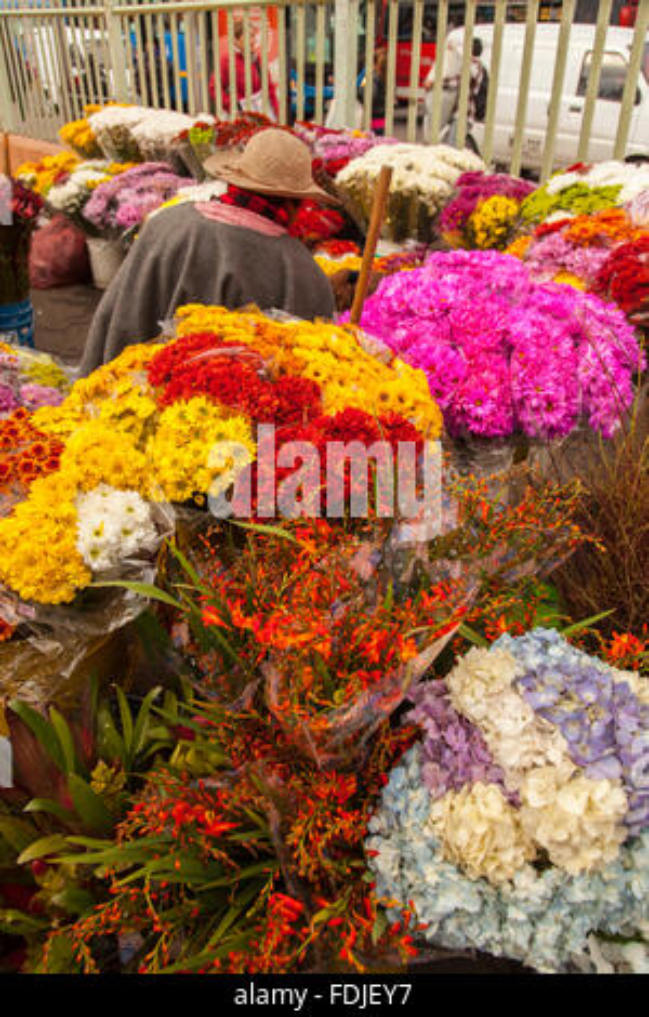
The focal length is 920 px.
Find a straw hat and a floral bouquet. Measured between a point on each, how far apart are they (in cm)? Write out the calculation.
Straw hat: at (271, 167), depth: about 182.3 cm
Floral bouquet: at (407, 185), depth: about 274.7 cm
Offset in the image plane: about 45.8 cm
Depth offset = 274.7 - 182.3 = 92.4 cm
Distance = sqrt(offset in the image plane^2 + depth offset^2) = sqrt(45.8^2 + 92.4^2) = 103.1 cm
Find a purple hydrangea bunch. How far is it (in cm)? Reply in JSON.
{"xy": [451, 743], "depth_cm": 110.4}
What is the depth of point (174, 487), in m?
1.247
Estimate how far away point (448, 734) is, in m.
1.106
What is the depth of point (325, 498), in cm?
119.4
